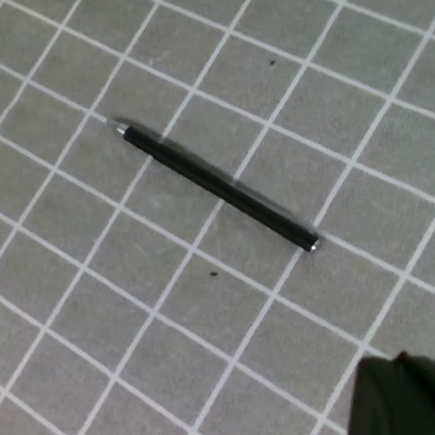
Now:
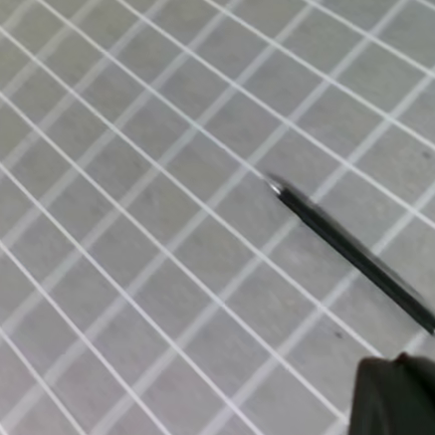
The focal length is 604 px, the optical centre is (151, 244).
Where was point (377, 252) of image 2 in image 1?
[238, 176]
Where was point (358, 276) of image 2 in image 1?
[223, 206]
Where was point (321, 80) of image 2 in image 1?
[150, 3]
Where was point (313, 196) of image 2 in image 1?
[164, 132]
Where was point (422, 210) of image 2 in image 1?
[276, 121]
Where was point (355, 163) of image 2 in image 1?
[201, 86]
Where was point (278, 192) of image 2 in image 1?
[124, 134]
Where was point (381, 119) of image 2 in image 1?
[220, 34]
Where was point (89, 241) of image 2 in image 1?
out of view
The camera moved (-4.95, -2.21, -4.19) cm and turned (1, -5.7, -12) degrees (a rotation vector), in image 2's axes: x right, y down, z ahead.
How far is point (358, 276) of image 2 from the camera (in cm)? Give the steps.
In image 1: (223, 206)
Lens distortion: small
Without the rotation = (223, 206) rotated by (-1, 5.7, 12) degrees = (290, 238)
Disparity in x = 290 - 358 = -68 px
Pixels from centre = 290 - 151 = 139 px
Depth = (focal length · move right - pixels from centre · move ahead) / disparity = (604 · (-4.95) - 139 · (-4.19)) / (-68) = (-2989.8 - (-582.41)) / (-68) = -2407.39 / (-68) = 35.4 cm
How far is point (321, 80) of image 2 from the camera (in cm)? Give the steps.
In image 1: (150, 3)
Lens distortion: small
Without the rotation = (150, 3) rotated by (-1, 5.7, 12) degrees = (259, 24)
Disparity in x = 259 - 321 = -62 px
Pixels from centre = 259 - 151 = 108 px
Depth = (focal length · move right - pixels from centre · move ahead) / disparity = (604 · (-4.95) - 108 · (-4.19)) / (-62) = (-2989.8 - (-452.52)) / (-62) = -2537.28 / (-62) = 40.9 cm
